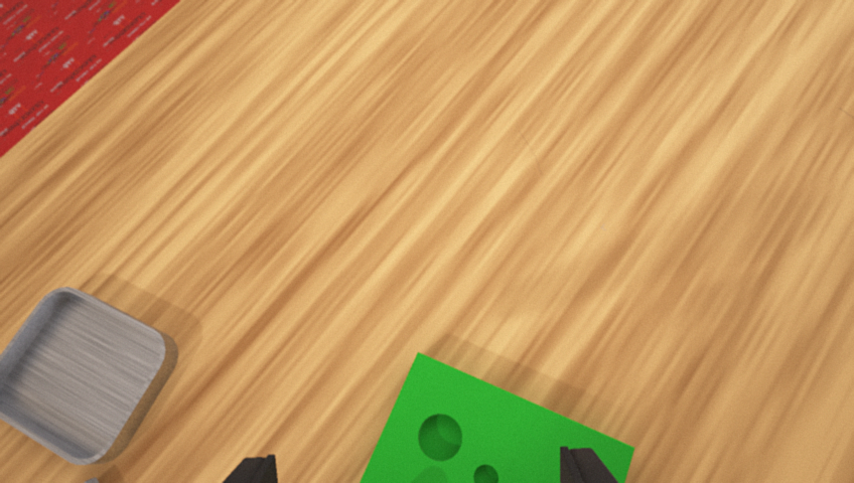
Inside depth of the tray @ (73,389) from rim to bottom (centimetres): 0.8cm
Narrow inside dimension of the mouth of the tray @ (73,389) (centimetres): 5.3cm
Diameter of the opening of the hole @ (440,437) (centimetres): 1.7cm
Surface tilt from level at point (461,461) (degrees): 0 deg
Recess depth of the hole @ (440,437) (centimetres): 0.6cm
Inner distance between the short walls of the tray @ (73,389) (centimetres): 6.5cm
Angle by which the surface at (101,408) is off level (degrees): 0 deg
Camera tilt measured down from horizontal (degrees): 68 deg
